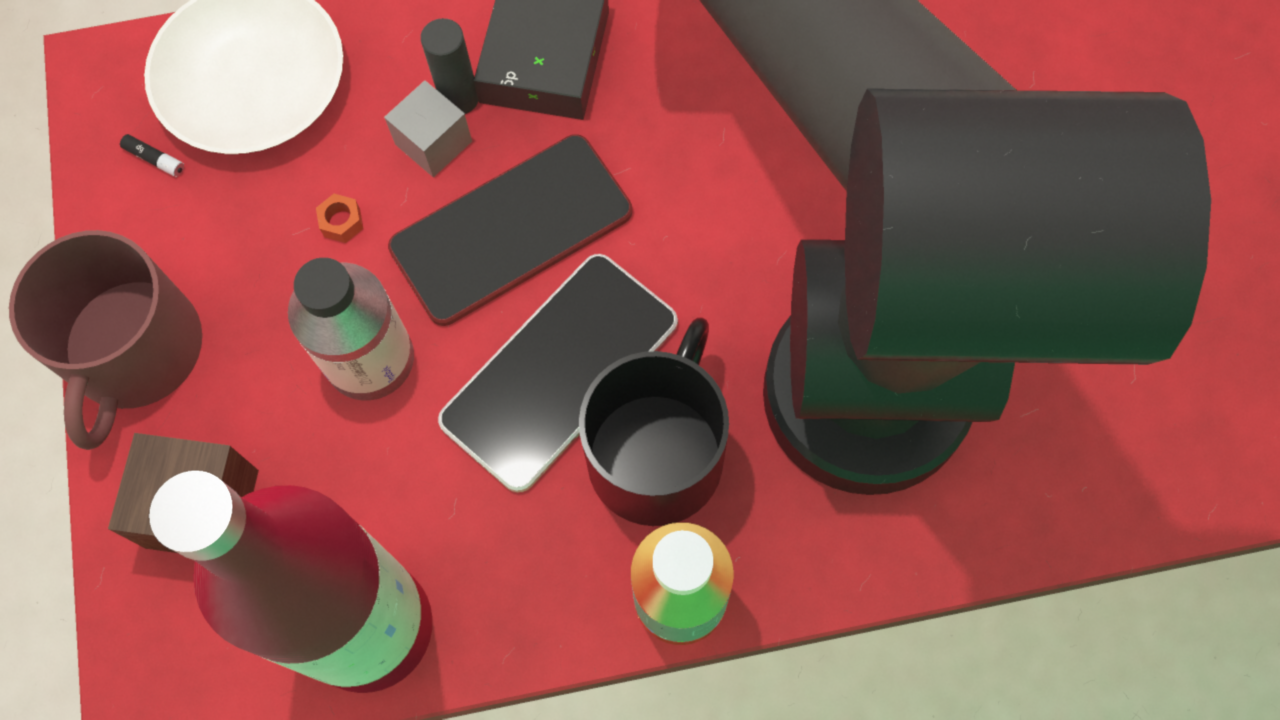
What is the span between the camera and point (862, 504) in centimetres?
78.2

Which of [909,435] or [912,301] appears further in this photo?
[909,435]

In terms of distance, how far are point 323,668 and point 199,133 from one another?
0.394 meters

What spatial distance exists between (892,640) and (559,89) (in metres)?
1.036

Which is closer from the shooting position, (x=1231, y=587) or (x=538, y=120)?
(x=538, y=120)

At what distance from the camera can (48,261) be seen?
77.1 centimetres

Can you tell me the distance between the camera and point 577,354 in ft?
2.649

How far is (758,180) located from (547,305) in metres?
0.162

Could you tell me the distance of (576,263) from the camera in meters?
0.836

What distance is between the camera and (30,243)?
1.860m

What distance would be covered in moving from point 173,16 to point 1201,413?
0.704 m

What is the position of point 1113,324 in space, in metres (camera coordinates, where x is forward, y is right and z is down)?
(0.431, 0.155, -0.012)

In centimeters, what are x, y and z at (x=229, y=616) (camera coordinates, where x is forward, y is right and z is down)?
(55.7, -17.4, 10.9)

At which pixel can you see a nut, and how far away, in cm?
[335,207], 84.4 cm

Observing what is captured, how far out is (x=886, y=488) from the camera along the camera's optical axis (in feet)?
2.513

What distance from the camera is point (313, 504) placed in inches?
22.84

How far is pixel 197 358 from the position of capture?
0.819 m

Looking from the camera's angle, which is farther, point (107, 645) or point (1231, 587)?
point (1231, 587)
